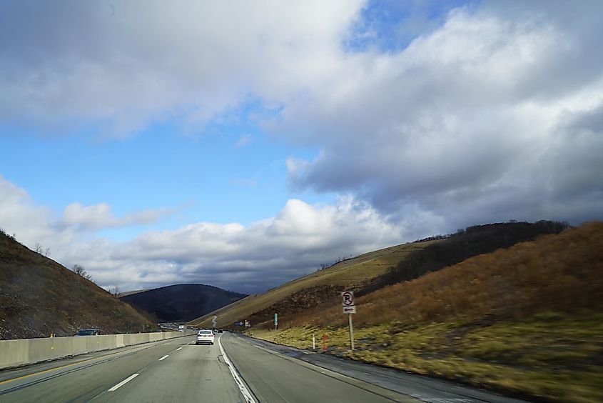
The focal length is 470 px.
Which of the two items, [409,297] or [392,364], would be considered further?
[409,297]

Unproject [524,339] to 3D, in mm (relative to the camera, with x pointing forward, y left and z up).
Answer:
(17453, -8299, -5147)

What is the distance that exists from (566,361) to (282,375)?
8.59 metres

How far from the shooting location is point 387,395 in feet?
36.7

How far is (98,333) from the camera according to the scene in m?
48.8

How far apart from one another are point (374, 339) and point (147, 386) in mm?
20179

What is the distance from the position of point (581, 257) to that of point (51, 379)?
2568 cm

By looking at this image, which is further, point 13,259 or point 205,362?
point 13,259

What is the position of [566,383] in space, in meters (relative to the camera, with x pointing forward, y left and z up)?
(11.05, -6.27, -4.29)

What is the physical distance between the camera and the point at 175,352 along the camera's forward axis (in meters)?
28.5

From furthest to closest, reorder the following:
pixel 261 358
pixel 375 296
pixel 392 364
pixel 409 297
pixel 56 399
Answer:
1. pixel 375 296
2. pixel 409 297
3. pixel 261 358
4. pixel 392 364
5. pixel 56 399

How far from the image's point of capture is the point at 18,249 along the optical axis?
71938 millimetres

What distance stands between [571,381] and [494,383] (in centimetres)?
180

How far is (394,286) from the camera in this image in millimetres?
60062

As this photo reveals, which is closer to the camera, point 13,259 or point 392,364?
point 392,364

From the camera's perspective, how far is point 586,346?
1382 cm

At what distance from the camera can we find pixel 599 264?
23281 mm

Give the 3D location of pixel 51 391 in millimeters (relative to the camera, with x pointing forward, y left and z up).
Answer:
(11695, 6256, -4732)

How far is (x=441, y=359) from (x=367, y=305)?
34.7m

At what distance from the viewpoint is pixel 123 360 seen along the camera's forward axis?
72.5ft

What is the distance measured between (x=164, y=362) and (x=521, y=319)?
16.2 m

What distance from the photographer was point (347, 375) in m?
15.7

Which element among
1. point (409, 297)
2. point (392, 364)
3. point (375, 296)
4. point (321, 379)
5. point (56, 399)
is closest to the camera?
point (56, 399)
